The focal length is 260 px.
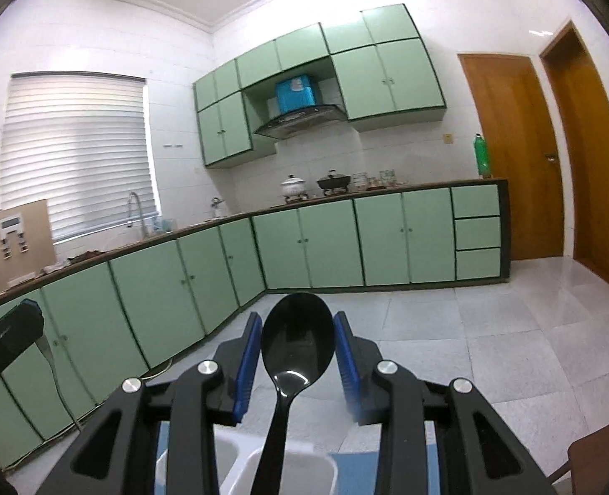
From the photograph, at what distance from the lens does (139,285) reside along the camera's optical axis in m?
1.221

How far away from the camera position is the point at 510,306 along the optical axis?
1.191m

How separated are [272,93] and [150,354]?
8.098 feet

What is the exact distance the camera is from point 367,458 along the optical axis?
0.231m

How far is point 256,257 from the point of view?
89.42 inches

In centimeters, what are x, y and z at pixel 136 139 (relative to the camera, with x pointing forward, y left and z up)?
(170.5, 141.6, 93.8)

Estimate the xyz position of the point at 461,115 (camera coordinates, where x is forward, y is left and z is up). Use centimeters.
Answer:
(172.1, -137.5, 116.8)

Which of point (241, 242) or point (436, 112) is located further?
point (241, 242)

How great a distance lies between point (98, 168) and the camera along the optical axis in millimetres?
1405

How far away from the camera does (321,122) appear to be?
216.1 cm

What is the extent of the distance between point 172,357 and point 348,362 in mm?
1687

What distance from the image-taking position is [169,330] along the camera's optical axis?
4.426ft

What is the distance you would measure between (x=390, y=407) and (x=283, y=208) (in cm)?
207.5

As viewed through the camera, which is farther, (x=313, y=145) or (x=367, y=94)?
(x=313, y=145)

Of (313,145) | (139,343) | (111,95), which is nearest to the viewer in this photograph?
(139,343)

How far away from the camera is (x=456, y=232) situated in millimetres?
1575

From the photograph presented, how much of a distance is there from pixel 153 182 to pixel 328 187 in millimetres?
1511
